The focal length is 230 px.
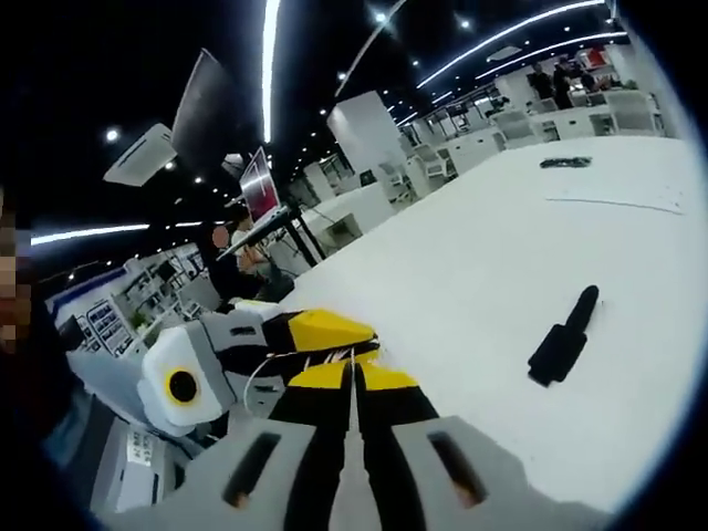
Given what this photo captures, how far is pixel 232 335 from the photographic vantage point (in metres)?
0.145

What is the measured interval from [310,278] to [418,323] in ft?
1.284

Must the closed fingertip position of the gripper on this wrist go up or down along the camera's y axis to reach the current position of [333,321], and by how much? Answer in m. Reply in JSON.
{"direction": "up", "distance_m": 0.021}

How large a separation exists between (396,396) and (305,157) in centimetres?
594.6

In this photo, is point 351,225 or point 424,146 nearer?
point 351,225

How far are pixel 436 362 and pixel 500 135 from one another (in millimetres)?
2572

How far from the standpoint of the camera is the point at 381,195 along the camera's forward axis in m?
2.119

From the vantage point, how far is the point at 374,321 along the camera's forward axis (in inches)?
10.98

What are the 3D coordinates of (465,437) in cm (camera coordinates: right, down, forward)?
(3.6, 5.5, 5.1)

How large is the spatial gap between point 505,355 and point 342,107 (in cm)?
520.4

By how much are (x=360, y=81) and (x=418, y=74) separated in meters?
1.529

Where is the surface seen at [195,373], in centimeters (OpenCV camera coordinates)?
(-11.4, 8.0, 12.6)

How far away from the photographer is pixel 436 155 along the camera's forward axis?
2883 millimetres

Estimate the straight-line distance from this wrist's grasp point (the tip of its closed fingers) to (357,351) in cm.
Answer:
1.0

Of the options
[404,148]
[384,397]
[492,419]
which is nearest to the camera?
[384,397]

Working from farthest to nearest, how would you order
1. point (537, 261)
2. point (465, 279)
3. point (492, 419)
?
1. point (465, 279)
2. point (537, 261)
3. point (492, 419)

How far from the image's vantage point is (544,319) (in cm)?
14.0

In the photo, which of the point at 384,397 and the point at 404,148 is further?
the point at 404,148

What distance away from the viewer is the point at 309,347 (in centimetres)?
13.0

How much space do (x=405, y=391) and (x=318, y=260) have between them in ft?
6.073

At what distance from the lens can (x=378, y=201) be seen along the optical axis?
2125mm

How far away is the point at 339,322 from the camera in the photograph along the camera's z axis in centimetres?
13.4

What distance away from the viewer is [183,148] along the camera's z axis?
2.538 feet

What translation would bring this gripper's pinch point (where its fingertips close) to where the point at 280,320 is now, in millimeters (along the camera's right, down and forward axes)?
(-57, -19, 11)

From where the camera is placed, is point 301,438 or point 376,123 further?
point 376,123

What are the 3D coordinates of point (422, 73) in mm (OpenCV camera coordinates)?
(1591, -4350, 3842)

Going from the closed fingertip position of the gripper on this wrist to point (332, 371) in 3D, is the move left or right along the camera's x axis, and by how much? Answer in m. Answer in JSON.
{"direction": "left", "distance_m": 0.021}
